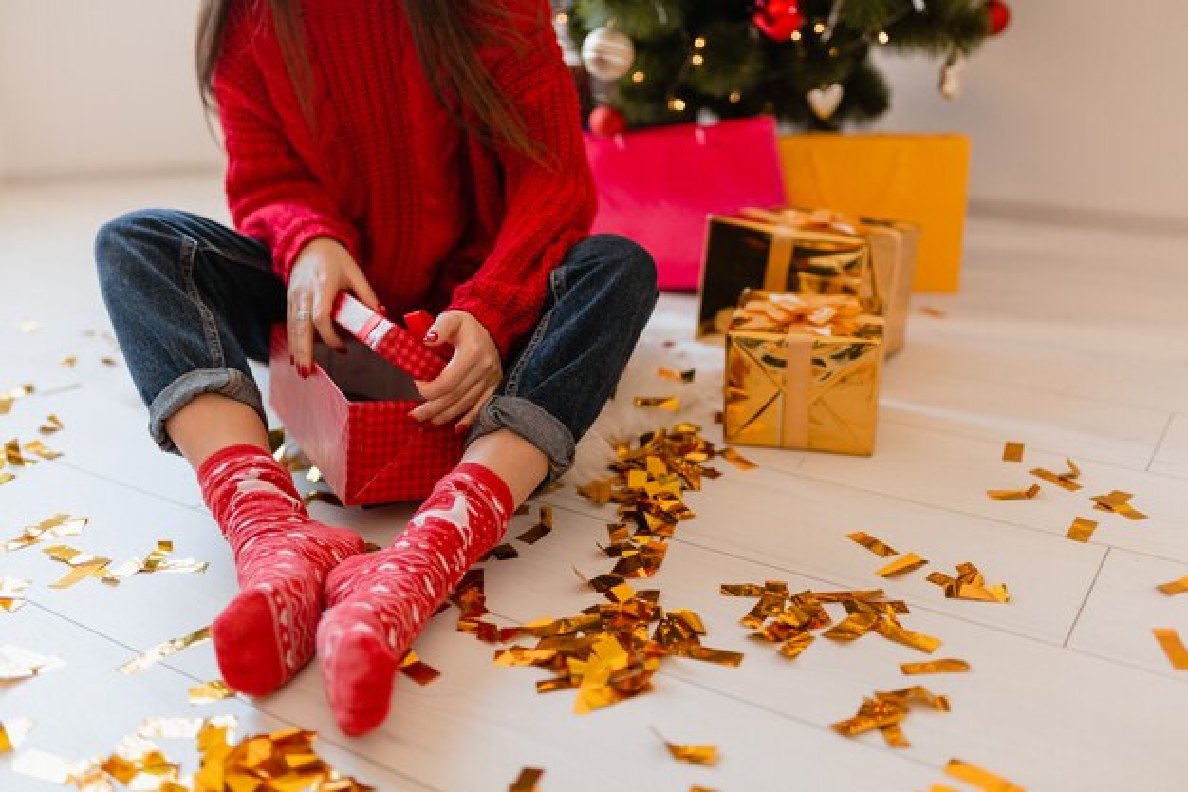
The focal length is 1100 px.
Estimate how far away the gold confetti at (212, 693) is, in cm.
74.0
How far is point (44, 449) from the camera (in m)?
1.126
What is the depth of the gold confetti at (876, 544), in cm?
94.8
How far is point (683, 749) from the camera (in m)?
0.690
